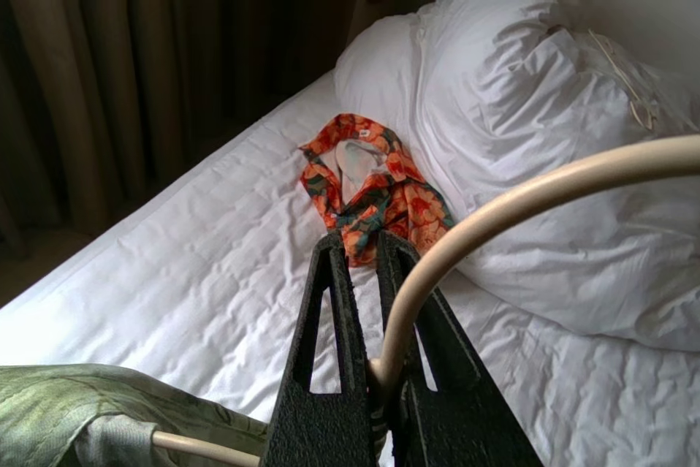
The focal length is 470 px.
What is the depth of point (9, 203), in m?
1.561
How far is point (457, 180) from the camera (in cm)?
91.8
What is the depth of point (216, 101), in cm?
182.9
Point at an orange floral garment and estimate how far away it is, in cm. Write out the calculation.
Pixel: (395, 205)
Opposite edges: (323, 219), (414, 163)
Size in pixels = √((414 − 323)² + (219 − 163)²) = 107 px
Real size ≈ 21.7 cm
Distance = focal length × real size ÷ size in pixels = 470 × 21.7 ÷ 107 = 95.3 cm
